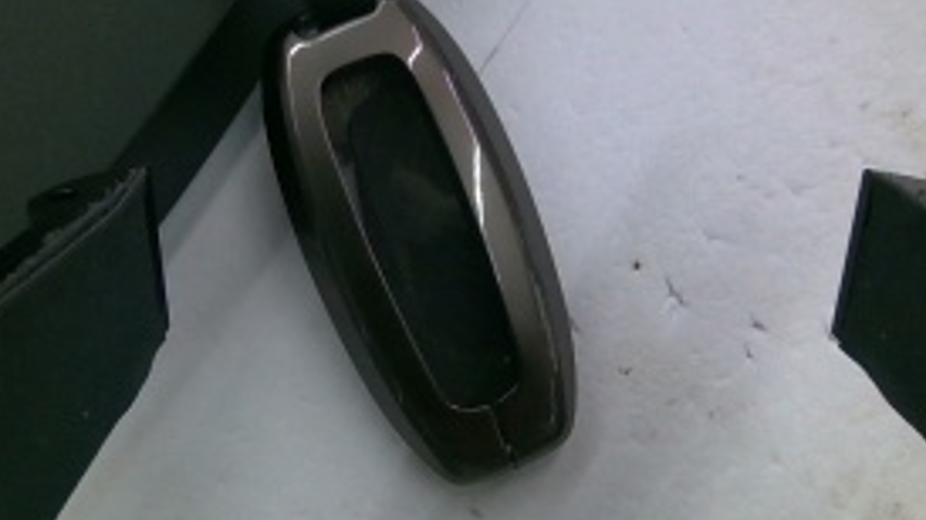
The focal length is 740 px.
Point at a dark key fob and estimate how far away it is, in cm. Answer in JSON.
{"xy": [397, 167], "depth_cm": 12.8}
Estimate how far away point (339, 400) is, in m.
0.139
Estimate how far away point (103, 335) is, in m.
0.079
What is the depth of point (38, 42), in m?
0.158
